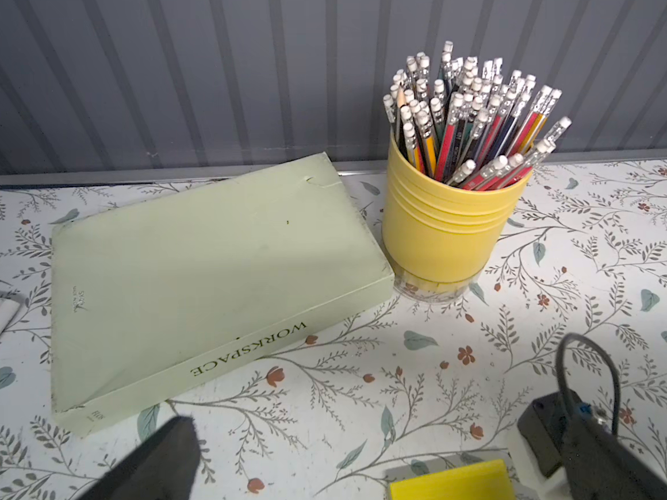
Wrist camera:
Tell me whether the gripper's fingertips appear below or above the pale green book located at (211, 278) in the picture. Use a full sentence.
In the picture, the gripper's fingertips are below the pale green book located at (211, 278).

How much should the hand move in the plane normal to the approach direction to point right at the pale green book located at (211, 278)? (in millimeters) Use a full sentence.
The sideways and vertical offset from the gripper's axis to the pale green book located at (211, 278) is 147 millimeters to the left and 112 millimeters down.

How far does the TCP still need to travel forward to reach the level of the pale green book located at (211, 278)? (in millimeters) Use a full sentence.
The gripper's remaining advance to be level with the pale green book located at (211, 278) is 218 millimeters.

